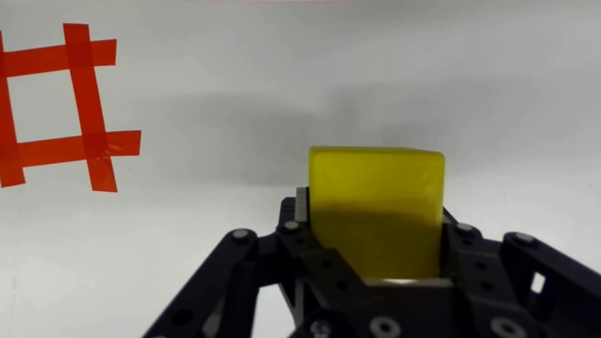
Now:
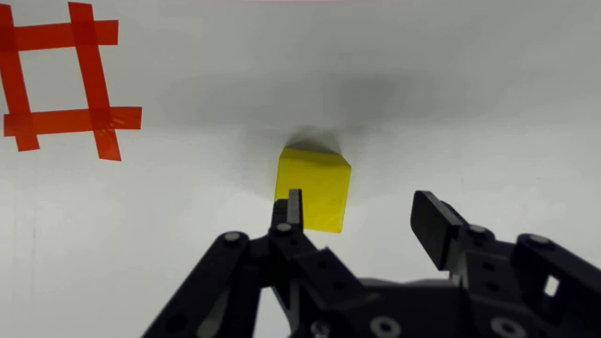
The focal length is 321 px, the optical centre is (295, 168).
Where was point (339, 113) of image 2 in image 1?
[360, 125]
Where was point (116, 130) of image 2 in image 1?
[112, 158]
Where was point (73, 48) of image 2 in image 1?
[67, 71]
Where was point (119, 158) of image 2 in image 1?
[115, 189]
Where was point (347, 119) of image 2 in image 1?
[369, 132]
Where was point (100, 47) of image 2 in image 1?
[96, 68]
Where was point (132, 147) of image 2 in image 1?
[130, 175]
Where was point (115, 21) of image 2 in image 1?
[113, 40]
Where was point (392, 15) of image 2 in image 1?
[409, 18]
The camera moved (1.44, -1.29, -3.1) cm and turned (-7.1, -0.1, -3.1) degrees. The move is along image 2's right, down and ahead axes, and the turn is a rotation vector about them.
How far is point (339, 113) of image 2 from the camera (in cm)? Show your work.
Match in image 1: (360, 125)
Lens distortion: small
Without the rotation = (360, 125) rotated by (7.1, 0.1, 3.1) degrees = (366, 87)
Shift in x = 366 - 339 = 27 px
Pixels from centre = 366 - 295 = 71 px
Depth = (focal length × move right - pixels from centre × move ahead) / shift = (321 × 1.44 - 71 × (-3.1)) / 27 = (462.24 - (-220.1)) / 27 = 682.34 / 27 = 25.3 cm
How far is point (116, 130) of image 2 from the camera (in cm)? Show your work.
Match in image 1: (112, 158)
Lens distortion: small
Without the rotation = (112, 158) rotated by (7.1, 0.1, 3.1) degrees = (112, 108)
Shift in y = 108 - 130 = -22 px
Pixels from centre = 108 - 168 = -60 px
Depth = (focal length × move down - pixels from centre × move ahead) / shift = (321 × (-1.29) - (-60) × (-3.1)) / (-22) = (-414.09 - 186) / (-22) = -600.09 / (-22) = 27.3 cm
